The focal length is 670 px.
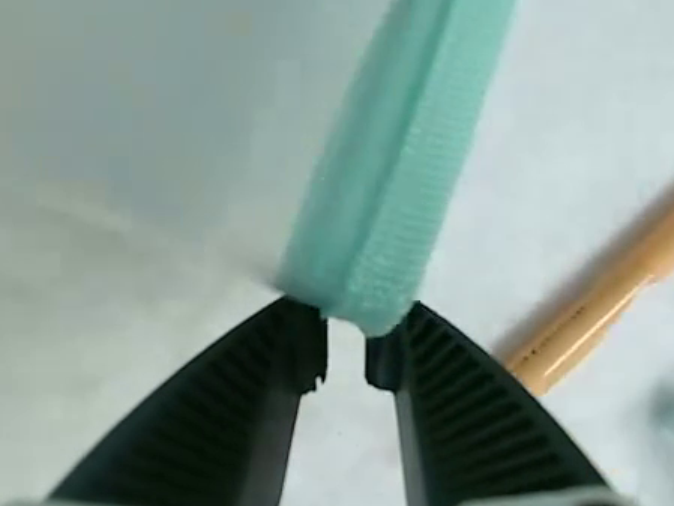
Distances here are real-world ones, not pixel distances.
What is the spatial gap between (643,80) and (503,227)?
0.205 feet

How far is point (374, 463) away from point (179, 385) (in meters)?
0.080

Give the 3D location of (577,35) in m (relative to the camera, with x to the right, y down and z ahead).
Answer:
(0.066, -0.060, 0.182)

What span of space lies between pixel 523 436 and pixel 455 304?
0.263ft

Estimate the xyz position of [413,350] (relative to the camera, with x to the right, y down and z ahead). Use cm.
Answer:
(1.3, 1.7, 11.7)

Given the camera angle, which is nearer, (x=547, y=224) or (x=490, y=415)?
(x=490, y=415)

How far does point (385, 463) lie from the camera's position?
171 millimetres

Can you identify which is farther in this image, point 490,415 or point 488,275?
point 488,275

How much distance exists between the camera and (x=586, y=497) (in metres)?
0.081

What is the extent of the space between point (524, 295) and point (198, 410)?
0.353ft

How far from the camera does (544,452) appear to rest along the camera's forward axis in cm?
9.2

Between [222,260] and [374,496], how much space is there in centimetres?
7.0

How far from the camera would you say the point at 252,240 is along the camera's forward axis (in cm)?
16.0

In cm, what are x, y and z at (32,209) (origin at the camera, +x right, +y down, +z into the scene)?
(-6.3, -0.9, 14.5)

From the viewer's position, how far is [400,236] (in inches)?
4.65

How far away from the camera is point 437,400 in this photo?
0.104 meters

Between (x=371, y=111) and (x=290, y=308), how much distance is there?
0.127 feet

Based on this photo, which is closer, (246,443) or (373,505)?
(246,443)

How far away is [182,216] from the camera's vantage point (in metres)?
0.155

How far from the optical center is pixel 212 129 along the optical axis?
0.510ft

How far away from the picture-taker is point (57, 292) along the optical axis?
147 millimetres
